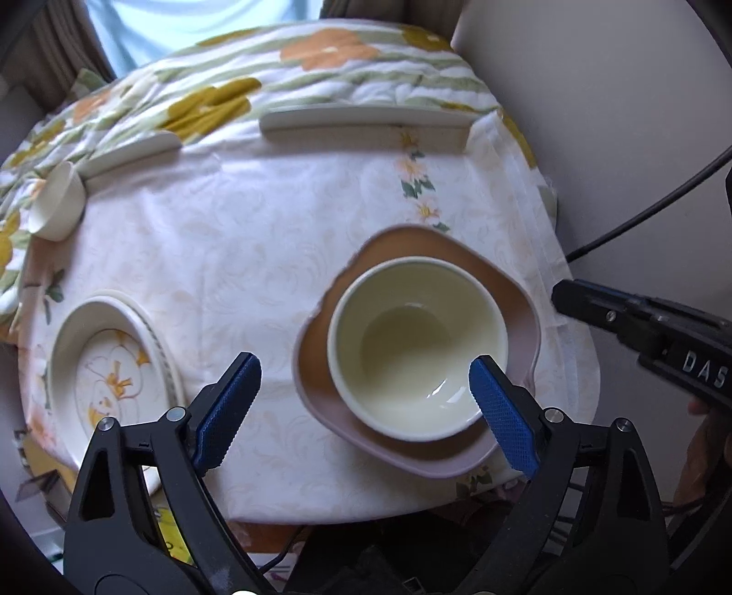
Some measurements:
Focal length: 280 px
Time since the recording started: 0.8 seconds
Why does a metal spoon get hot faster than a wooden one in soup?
Metal conducts heat much better than wood does.
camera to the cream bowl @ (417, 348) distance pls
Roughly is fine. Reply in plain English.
It's about 187 millimetres away.
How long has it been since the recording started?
It has been 0.8 seconds since the recording started.
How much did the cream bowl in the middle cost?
I can't tell the bowl's price from the photo.
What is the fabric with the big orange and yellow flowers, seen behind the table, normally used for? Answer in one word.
Bedding
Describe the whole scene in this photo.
A table with a pale, flower-patterned cloth holds some bowls and plates, including a cream bowl sitting on a pinkish-brown dish with a wavy edge. Black gripper fingers with blue pads reach in from the bottom of the view. Behind the table there is fabric with stripes and large flowers, and a bright window or curtain at the top.
